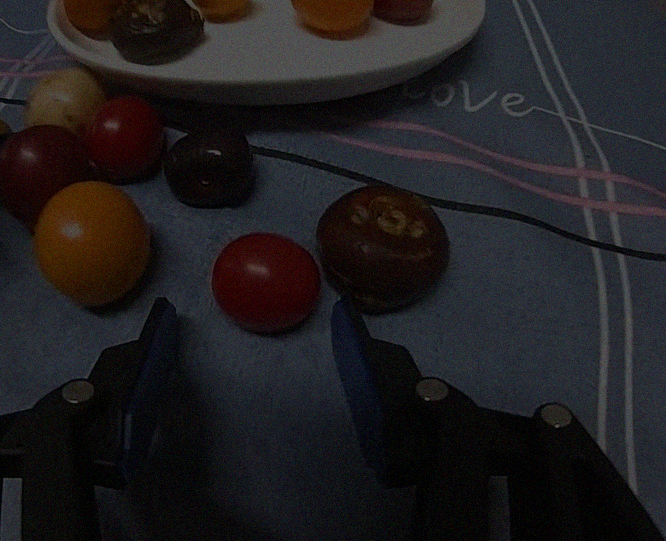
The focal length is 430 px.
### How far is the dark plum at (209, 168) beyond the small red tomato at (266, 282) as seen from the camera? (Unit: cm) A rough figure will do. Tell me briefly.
2cm.

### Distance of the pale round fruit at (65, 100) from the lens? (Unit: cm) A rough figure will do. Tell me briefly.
About 14cm from the camera.

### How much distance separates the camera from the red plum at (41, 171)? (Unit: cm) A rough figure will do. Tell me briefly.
I'd estimate 12cm.

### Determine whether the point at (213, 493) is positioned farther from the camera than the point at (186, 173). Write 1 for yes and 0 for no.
0

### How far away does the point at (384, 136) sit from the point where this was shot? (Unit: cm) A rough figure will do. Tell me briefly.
About 17cm from the camera.

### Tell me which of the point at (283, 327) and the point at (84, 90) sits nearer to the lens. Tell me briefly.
Pretty sure it's the point at (283, 327).

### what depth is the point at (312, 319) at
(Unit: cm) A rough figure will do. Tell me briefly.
Somewhere near 13cm.

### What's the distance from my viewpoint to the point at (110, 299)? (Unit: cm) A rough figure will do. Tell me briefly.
12cm, roughly.

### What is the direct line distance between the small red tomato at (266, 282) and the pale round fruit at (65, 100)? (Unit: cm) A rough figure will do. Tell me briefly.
That's roughly 12cm.

